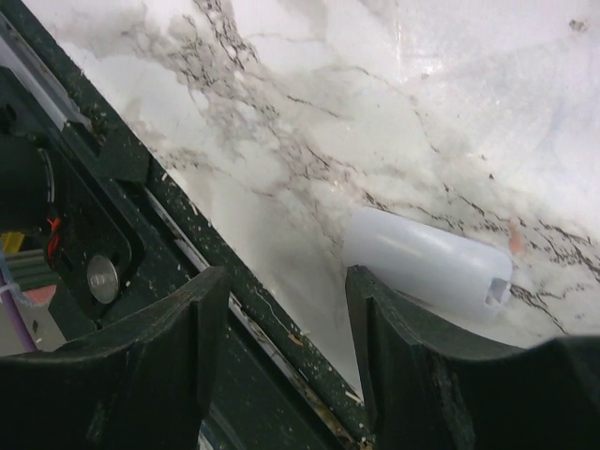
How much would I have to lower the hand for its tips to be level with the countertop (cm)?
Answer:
1.7cm
